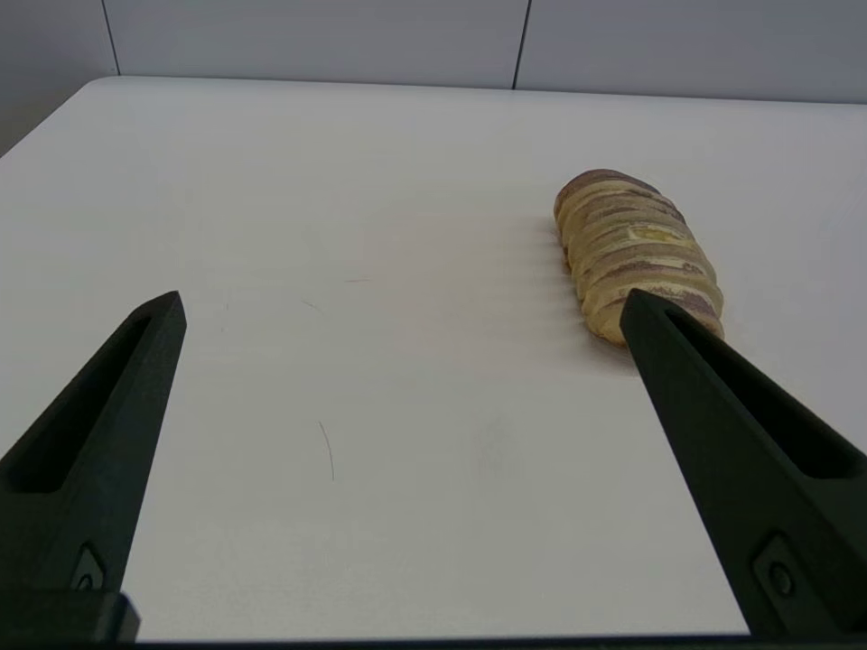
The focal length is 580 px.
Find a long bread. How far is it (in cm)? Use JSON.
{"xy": [635, 250], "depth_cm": 29.3}
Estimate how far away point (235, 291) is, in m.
0.33
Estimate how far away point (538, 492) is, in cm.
23.5
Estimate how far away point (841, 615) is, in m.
0.07
